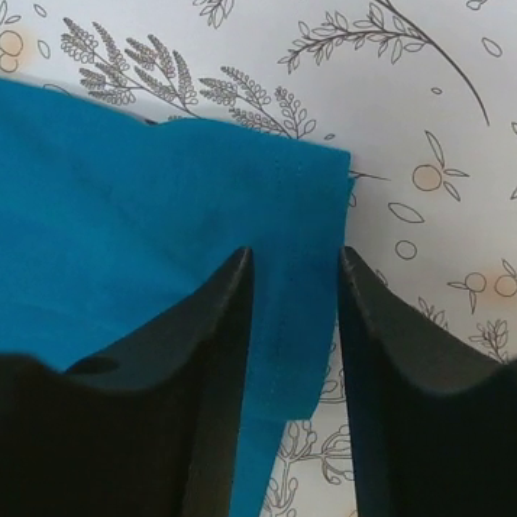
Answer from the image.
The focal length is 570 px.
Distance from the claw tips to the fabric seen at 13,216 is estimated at 0.099 metres.
